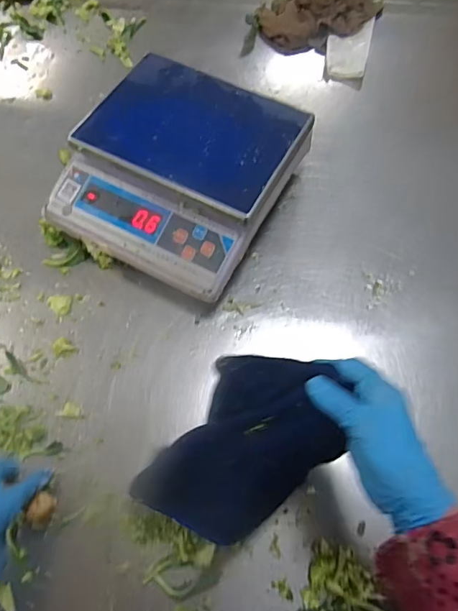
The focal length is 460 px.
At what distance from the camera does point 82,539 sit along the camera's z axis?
50.6cm

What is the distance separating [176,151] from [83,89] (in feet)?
1.10

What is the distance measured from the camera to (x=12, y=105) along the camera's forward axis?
80.9 centimetres

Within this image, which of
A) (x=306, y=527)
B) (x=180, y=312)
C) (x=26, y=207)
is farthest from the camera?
(x=26, y=207)

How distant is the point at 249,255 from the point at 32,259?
0.31 metres

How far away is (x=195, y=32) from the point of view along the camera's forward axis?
0.88 m

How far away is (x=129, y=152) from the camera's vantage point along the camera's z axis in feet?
1.99

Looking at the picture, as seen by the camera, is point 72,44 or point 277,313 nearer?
point 277,313

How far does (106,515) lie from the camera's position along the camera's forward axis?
0.51 meters

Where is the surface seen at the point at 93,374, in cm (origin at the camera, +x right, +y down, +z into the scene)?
(-17.2, 8.7, 58.8)

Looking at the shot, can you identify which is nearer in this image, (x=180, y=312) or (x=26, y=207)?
(x=180, y=312)

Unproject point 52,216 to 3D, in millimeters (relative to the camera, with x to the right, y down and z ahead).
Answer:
(-248, -126, 644)

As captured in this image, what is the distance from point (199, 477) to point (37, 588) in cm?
22.9

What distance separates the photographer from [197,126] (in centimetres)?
62.6

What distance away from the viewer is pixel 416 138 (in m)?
0.78

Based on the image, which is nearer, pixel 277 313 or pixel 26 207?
pixel 277 313

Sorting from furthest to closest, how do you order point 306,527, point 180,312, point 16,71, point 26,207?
point 16,71
point 26,207
point 180,312
point 306,527

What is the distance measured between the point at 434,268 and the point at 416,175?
7.55 inches

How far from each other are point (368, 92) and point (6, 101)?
0.65 m

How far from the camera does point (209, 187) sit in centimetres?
59.1

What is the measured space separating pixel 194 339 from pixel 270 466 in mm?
226

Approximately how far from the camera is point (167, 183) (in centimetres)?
59.5

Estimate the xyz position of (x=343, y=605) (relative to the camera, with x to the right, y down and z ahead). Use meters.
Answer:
(0.115, 0.301, 0.478)
